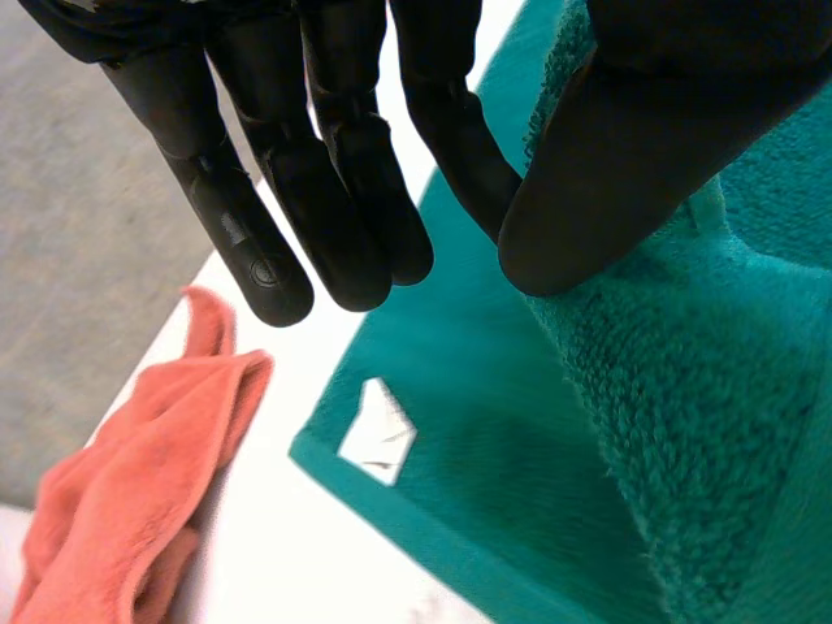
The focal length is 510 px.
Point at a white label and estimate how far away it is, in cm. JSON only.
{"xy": [380, 430], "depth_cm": 26.1}
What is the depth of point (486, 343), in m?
0.242
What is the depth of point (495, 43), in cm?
39.4
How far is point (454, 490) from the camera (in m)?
0.211
